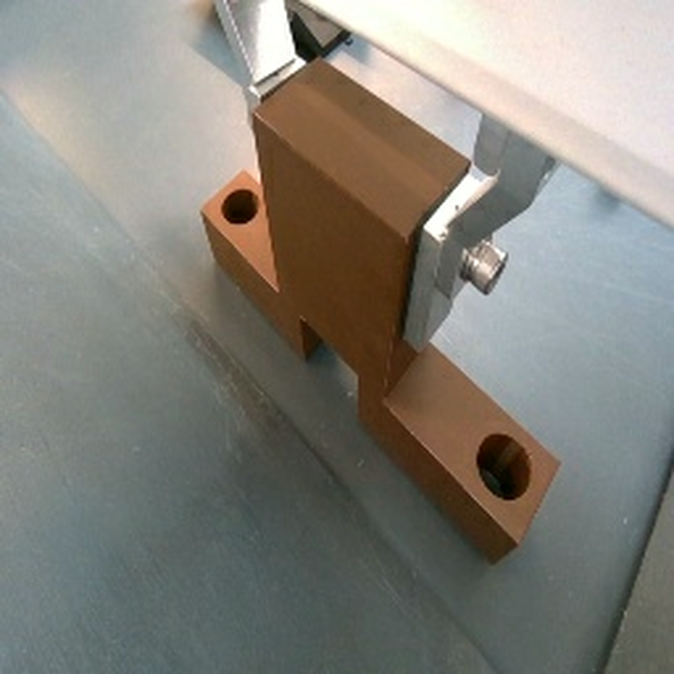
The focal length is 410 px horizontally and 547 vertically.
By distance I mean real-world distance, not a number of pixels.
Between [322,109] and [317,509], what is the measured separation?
0.395ft

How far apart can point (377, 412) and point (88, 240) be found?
0.180m

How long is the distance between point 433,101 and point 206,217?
17.2 cm

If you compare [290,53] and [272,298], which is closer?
[290,53]

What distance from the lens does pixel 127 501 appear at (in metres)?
0.179

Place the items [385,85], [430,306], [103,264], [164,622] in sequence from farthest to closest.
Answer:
[385,85], [103,264], [164,622], [430,306]

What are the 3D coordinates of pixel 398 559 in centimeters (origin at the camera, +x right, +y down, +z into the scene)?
(2.9, 7.0, 17.1)

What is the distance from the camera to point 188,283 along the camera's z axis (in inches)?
9.01

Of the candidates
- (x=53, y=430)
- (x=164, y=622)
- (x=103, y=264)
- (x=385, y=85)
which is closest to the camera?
(x=164, y=622)

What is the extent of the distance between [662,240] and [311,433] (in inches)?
8.48

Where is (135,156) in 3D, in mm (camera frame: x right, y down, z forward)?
(-128, -89, 269)

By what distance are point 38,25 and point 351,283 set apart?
1.186ft

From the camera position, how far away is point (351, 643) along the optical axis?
15.8 cm

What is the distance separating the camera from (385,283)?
0.120m

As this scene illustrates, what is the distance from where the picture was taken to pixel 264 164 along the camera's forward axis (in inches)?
5.41

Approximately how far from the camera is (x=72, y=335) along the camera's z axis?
0.208 m

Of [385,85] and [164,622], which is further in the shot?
[385,85]

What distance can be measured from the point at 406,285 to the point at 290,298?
72 millimetres

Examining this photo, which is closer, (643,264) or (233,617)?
(233,617)

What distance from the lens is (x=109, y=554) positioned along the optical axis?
0.171 meters

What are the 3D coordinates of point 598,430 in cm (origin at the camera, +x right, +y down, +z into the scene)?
(12.6, 3.3, 19.0)

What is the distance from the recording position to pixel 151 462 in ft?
0.609

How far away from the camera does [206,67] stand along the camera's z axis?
12.01 inches
